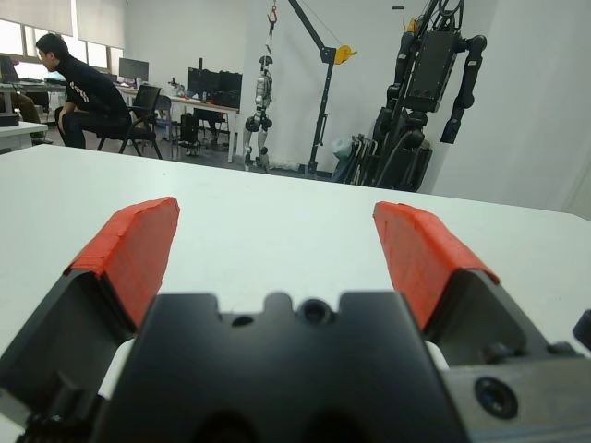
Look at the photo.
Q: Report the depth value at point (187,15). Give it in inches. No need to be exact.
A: Estimated at 157 inches.
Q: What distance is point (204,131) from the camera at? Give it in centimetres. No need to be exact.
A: About 406 centimetres from the camera.
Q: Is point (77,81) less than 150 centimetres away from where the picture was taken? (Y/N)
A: N
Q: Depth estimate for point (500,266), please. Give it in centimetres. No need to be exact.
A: It's about 38 centimetres away.
